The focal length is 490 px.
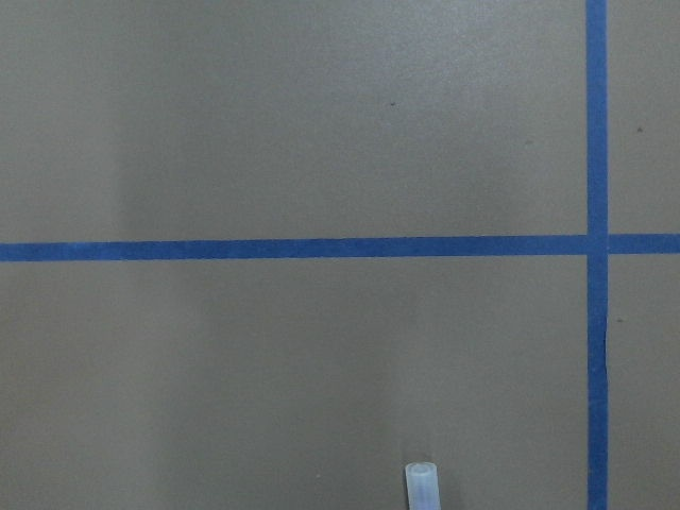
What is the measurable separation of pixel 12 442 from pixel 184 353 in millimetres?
109

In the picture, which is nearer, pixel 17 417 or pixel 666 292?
pixel 666 292

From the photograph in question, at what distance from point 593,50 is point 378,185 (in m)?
0.127

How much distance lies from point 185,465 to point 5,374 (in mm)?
110

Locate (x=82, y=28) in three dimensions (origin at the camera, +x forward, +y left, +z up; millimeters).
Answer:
(261, 138, 120)

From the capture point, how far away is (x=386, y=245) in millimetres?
253

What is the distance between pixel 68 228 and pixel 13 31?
111 millimetres

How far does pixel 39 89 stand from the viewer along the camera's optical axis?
26.3 cm

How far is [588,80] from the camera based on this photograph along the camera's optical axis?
0.808 ft

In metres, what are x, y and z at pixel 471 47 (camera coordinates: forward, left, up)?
(0.249, -0.067, 0.105)

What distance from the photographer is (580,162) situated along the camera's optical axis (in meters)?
0.247

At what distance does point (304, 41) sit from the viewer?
0.254m

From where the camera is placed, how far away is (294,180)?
0.256 m

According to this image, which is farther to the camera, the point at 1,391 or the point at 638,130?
the point at 1,391

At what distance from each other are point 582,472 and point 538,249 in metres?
0.116

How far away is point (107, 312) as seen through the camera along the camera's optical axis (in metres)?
0.262

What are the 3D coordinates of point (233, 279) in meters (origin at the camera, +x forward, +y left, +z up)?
(0.258, 0.056, -0.014)

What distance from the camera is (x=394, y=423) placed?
25.5cm

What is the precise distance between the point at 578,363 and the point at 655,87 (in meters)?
0.144

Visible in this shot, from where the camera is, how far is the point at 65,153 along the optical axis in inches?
10.33
